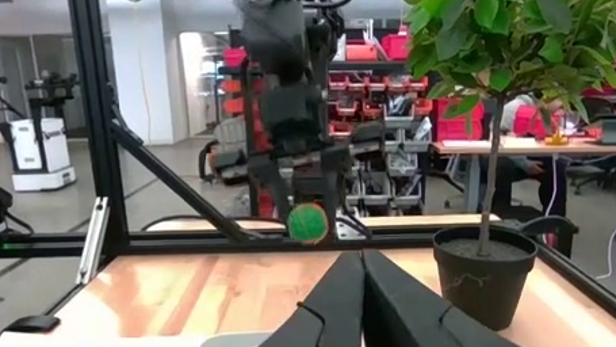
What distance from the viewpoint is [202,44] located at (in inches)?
193.73

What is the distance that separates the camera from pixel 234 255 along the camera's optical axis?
732mm

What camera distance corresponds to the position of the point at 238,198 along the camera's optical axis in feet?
9.253

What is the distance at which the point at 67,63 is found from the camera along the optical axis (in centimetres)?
408.5

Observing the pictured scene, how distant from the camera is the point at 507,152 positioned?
213.6 centimetres

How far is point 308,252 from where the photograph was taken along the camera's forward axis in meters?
0.736

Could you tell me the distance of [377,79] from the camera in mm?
2176

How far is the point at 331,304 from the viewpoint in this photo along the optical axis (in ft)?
0.236

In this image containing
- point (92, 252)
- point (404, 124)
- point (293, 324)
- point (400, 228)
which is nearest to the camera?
point (293, 324)

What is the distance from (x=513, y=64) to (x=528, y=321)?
0.312 metres

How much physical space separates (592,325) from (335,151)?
1.219 feet

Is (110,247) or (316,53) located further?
(110,247)

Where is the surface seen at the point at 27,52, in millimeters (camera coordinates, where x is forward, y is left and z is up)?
(4020, 2536, 1093)

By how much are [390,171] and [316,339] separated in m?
2.169

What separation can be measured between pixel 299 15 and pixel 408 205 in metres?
1.862

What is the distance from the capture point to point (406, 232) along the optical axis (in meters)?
0.784

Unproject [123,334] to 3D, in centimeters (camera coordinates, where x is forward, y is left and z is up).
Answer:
(50.8, 21.7, -18.9)

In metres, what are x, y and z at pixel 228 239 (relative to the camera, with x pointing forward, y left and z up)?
(0.759, 0.138, -0.115)

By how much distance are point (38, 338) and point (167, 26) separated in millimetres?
4873

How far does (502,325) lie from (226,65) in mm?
2175

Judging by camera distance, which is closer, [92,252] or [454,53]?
[454,53]

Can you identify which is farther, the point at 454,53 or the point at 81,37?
the point at 81,37

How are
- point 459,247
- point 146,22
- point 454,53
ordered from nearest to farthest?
1. point 454,53
2. point 459,247
3. point 146,22
